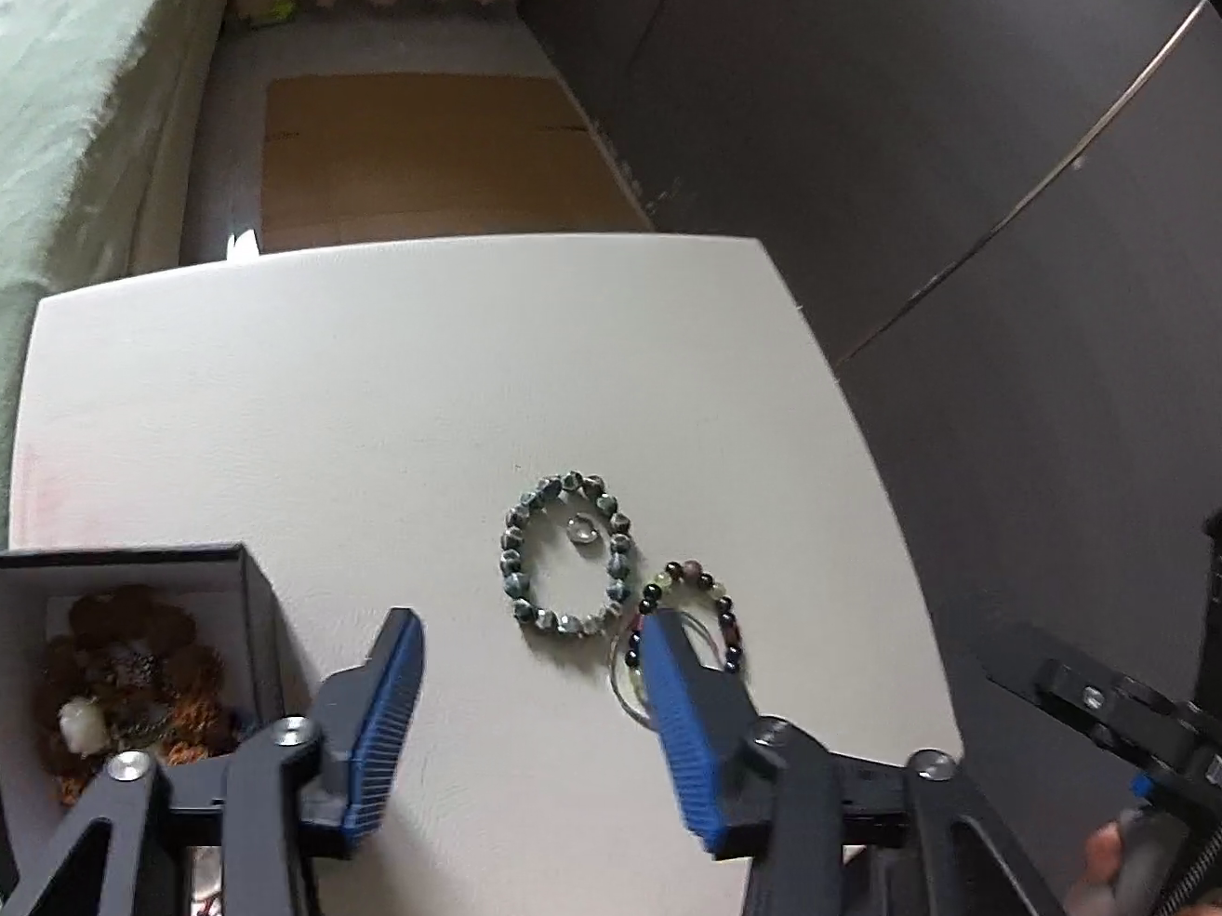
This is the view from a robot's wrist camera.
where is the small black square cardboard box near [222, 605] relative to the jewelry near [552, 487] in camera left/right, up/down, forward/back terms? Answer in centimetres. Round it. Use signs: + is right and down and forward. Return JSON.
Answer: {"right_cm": -11, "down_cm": 4, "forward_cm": -7}
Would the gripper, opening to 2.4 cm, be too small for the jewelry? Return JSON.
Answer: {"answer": true}
